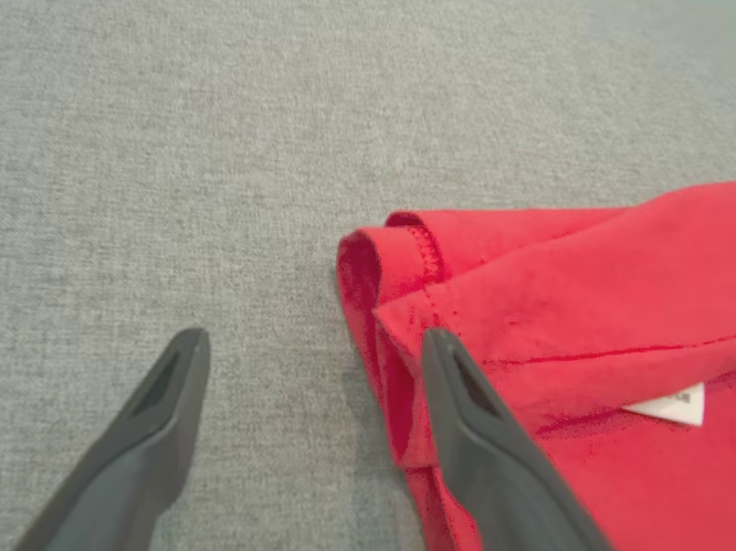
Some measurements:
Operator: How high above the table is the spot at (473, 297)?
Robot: ~30 millimetres
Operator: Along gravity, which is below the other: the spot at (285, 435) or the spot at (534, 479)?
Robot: the spot at (285, 435)
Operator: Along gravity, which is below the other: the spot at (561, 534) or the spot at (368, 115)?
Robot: the spot at (368, 115)
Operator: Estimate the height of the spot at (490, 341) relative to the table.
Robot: ~25 millimetres
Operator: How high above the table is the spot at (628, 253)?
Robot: ~27 millimetres
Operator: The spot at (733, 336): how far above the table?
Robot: ~23 millimetres
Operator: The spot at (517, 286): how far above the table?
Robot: ~30 millimetres
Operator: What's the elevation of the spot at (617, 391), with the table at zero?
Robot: ~20 millimetres
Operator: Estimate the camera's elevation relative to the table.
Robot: ~123 millimetres
